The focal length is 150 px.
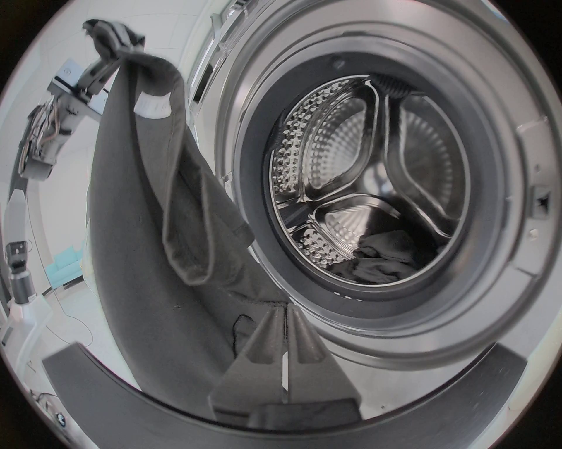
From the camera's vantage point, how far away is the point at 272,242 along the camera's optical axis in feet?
0.94

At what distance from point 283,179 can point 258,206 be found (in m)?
0.22

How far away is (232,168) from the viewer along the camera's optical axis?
247 mm

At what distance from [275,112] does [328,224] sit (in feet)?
1.28

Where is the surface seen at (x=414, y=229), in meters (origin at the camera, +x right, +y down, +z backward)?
(0.313, 0.015, -0.290)

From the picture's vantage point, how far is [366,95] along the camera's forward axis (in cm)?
27.8

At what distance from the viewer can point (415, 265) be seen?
178 mm

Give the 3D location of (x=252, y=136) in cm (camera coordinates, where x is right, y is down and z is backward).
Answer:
(-4.3, -12.5, -20.0)

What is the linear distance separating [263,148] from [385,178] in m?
0.29

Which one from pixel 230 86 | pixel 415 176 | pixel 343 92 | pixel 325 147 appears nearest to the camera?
pixel 230 86

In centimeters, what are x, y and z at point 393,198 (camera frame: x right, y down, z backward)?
(26.6, -6.1, -31.5)

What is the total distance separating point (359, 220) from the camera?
41.1 cm

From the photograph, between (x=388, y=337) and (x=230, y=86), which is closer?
(x=388, y=337)

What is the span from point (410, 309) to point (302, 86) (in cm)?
26.6

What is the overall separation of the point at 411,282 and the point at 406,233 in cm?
16.2

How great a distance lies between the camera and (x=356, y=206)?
398 mm

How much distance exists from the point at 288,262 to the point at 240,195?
149 millimetres

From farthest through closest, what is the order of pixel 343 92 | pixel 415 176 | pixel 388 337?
pixel 343 92, pixel 415 176, pixel 388 337

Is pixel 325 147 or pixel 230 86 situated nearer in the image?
pixel 230 86

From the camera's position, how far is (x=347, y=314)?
0.554ft

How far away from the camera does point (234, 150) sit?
0.22m

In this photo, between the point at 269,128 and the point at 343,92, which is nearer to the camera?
the point at 269,128

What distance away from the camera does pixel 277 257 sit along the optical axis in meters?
0.28
